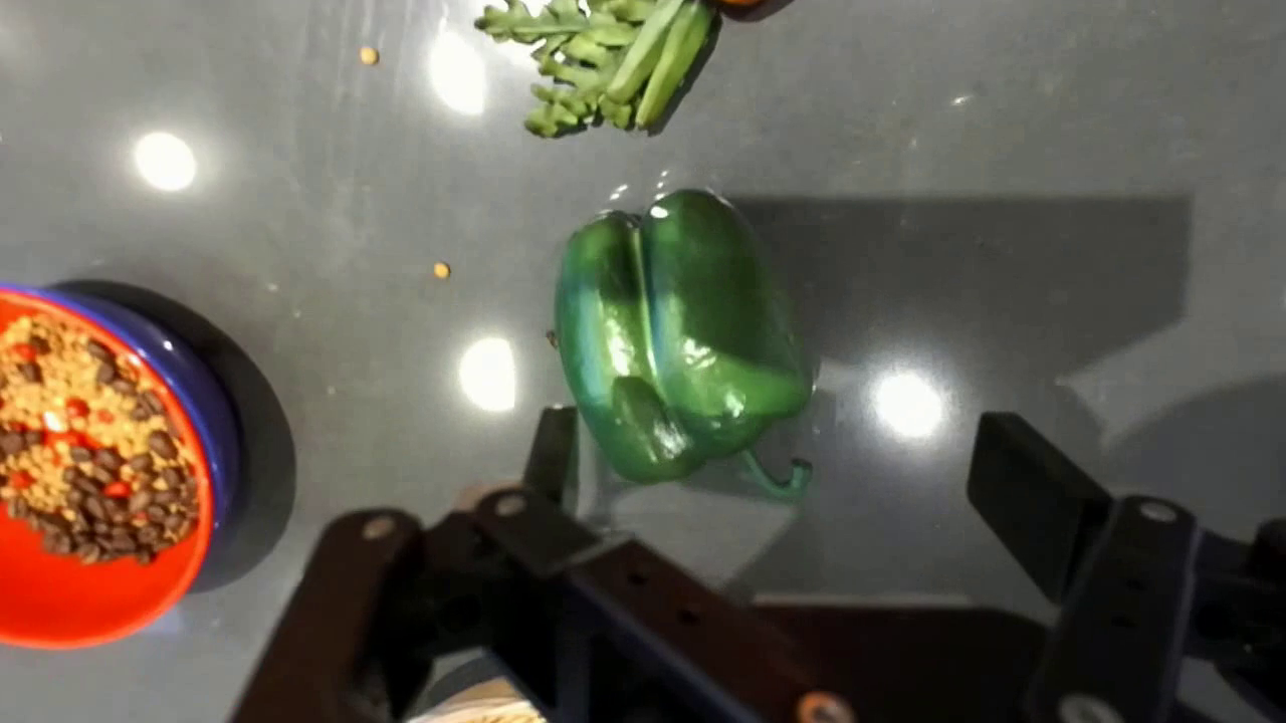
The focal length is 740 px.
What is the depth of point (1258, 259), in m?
0.26
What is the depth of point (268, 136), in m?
0.27
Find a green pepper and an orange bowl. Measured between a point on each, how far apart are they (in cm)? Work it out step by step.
Green pepper: pixel (672, 341), depth ≈ 20.5 cm
Orange bowl: pixel (75, 609), depth ≈ 29.3 cm
Gap across the image ≈ 25.5 cm
Depth gap = 29.3 - 20.5 = 8.8 cm
Total distance = √(gap across the image² + depth gap²) = √(25.5² + 8.8²) = 27.0 cm
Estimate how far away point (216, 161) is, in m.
0.27
